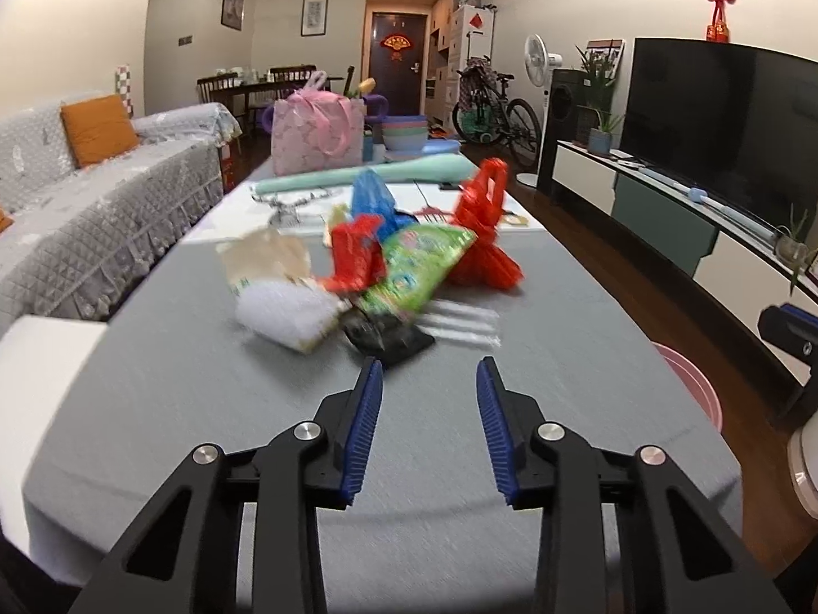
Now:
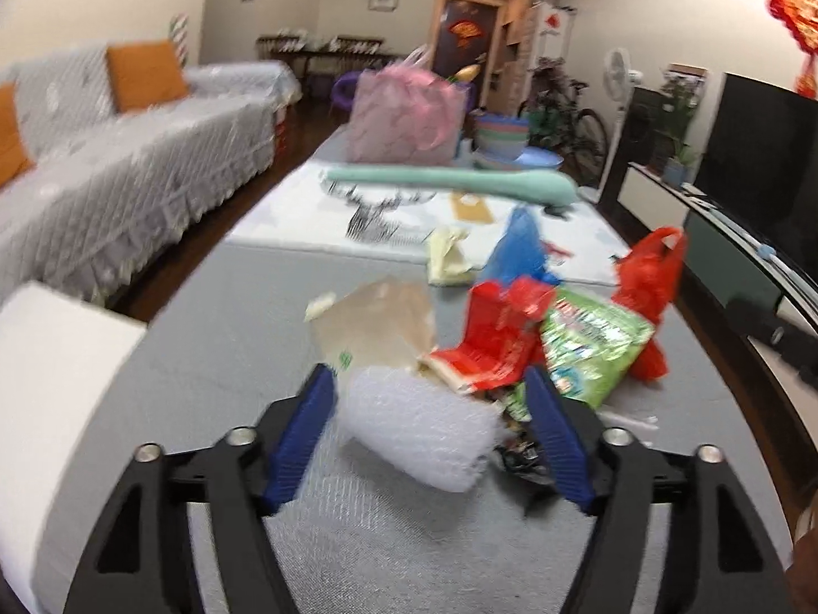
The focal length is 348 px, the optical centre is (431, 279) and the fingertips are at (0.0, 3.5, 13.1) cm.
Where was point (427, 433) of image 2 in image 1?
[287, 311]
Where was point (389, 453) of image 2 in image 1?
[263, 328]
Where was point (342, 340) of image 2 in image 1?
[240, 271]
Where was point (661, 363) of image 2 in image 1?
[512, 271]
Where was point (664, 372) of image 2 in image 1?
[518, 278]
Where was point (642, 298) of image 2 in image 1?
[468, 216]
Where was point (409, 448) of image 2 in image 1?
[274, 321]
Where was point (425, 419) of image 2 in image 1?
[286, 303]
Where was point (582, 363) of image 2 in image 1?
[415, 267]
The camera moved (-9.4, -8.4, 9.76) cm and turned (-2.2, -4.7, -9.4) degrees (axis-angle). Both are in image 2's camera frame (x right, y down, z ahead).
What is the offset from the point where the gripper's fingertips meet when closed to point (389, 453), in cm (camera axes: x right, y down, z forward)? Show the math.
Match in image 1: (263, 328)
Lens distortion: too large to triangulate
Depth by eye ≈ 16.7 cm
Right of the camera ≈ -2.2 cm
Down from the camera ≈ 9.2 cm
Offset = (right, down, depth) - fingertips = (-2.2, 9.2, 16.7) - (0.0, 3.5, 13.1) = (-2.2, 5.7, 3.6) cm
Between the fingers? no
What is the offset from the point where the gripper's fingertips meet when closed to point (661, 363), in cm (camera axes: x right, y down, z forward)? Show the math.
Match in image 1: (512, 271)
Lens distortion: too large to triangulate
Depth by eye ≈ 26.5 cm
Right of the camera ≈ 21.4 cm
Down from the camera ≈ 7.8 cm
Offset = (right, down, depth) - fingertips = (21.4, 7.8, 26.5) - (0.0, 3.5, 13.1) = (21.4, 4.3, 13.4) cm
Between the fingers? no
